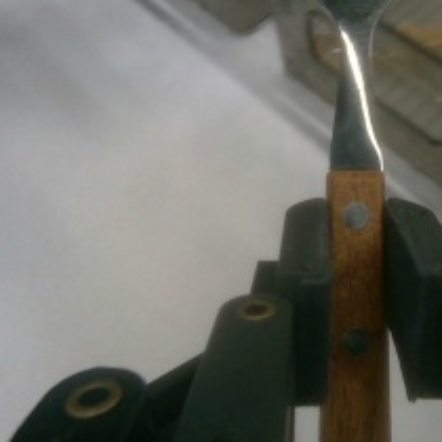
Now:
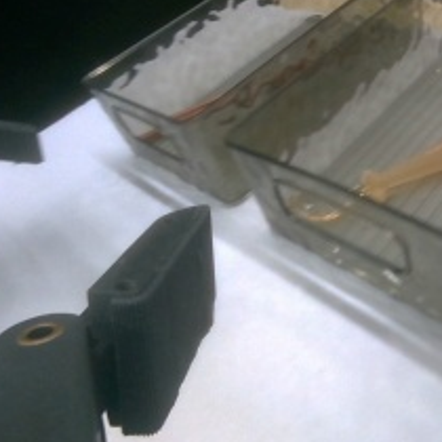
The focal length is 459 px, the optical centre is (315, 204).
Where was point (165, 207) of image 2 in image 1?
[160, 23]
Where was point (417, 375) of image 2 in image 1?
hidden
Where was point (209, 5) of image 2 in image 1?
out of view
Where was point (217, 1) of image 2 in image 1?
out of view
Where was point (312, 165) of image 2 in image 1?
hidden
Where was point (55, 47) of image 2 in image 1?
out of view
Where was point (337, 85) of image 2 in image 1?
out of view
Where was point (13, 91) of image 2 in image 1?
out of view
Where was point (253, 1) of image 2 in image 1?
out of view
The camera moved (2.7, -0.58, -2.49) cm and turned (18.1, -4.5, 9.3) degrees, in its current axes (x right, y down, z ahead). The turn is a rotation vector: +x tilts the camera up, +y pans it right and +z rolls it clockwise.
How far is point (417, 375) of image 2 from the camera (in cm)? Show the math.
In image 1: hidden, so can't triangulate
Depth by eye ~ 21.4 cm
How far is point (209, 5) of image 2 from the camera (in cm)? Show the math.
In image 1: out of view, so can't triangulate
Depth by eye ~ 41.7 cm
